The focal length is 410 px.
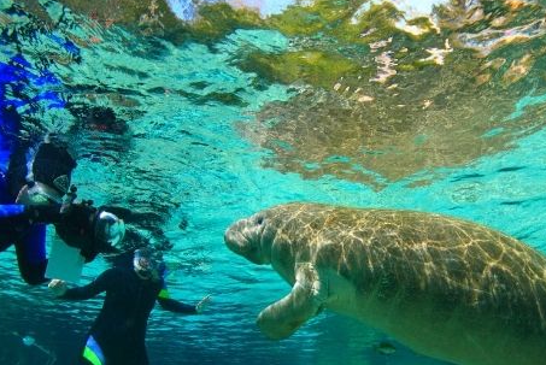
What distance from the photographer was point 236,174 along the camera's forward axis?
11.7m

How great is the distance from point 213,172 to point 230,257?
17.9ft

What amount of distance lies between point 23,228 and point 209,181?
7.02 metres

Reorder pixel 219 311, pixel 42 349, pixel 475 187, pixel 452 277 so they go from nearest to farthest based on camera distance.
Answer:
pixel 452 277 < pixel 475 187 < pixel 219 311 < pixel 42 349

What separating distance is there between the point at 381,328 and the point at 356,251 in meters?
0.91

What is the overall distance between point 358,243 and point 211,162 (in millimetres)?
7122

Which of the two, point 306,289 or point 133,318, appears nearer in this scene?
point 306,289

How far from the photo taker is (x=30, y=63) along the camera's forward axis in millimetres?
8291

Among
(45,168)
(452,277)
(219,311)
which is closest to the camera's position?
(452,277)

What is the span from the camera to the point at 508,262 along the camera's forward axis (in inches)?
152

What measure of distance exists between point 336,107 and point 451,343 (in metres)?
6.37

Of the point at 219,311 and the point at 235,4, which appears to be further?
the point at 219,311

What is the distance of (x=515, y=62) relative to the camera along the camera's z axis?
7.75 m

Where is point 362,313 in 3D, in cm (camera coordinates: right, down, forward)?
(100, 146, 434)

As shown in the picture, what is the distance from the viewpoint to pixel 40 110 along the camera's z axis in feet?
31.1

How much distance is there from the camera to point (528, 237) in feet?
50.3

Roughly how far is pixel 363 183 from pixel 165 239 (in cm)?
726

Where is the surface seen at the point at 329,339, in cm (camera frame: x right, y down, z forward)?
(399, 1092, 2738)

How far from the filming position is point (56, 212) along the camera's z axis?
4327 millimetres

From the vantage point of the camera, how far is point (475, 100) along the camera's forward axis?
8.79 m

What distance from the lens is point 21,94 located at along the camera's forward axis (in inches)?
357

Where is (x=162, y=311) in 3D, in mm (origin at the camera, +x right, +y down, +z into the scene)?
(-5310, 6456, 20884)
